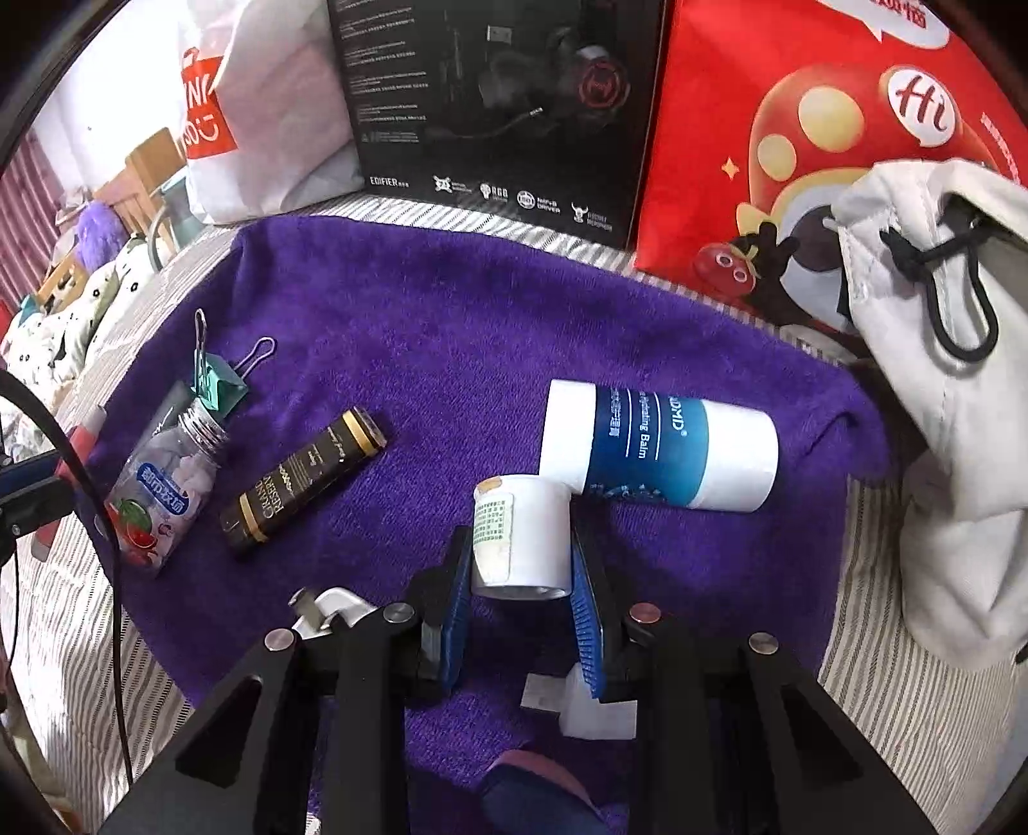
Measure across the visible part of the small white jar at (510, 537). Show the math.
Physical size ~ 2.7 cm
Endpoints: (472, 537), (570, 537)
Apparent size = 570 - 472 = 98 px
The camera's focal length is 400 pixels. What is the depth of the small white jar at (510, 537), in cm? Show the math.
Distance from the camera = focal length * physical size / apparent size = 400 * 2.7 / 98 = 11.0 cm
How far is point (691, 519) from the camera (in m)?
0.127
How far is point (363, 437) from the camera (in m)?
0.137
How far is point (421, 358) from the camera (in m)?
0.166
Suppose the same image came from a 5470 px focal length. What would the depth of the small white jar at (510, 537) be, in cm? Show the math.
Distance from the camera = focal length * physical size / apparent size = 5470 * 2.7 / 98 = 150.7 cm
